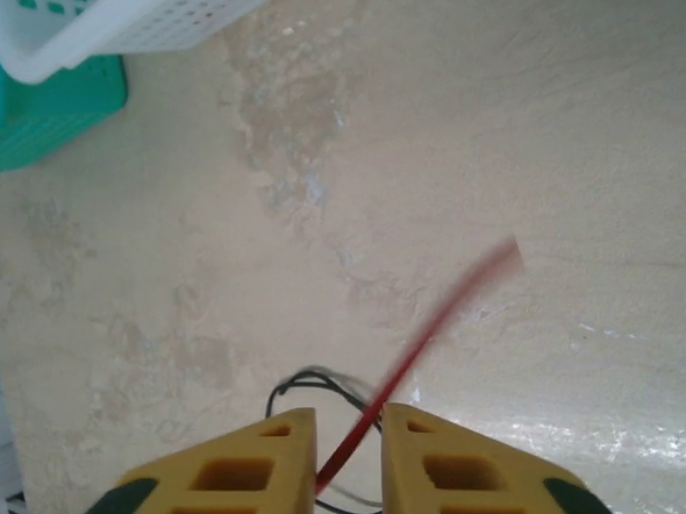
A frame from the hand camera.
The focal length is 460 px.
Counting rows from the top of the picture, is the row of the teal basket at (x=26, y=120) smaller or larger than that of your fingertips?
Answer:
Smaller
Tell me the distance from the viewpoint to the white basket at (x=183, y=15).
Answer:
~23.6cm
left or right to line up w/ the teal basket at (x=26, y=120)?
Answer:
Left
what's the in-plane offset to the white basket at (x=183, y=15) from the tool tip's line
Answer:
Left 8.8cm, then up 8.1cm
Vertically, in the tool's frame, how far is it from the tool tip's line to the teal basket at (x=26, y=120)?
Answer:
Up 2.4cm
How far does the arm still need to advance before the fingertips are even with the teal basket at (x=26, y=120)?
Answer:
~22.5cm
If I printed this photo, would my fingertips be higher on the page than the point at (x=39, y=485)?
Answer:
Yes
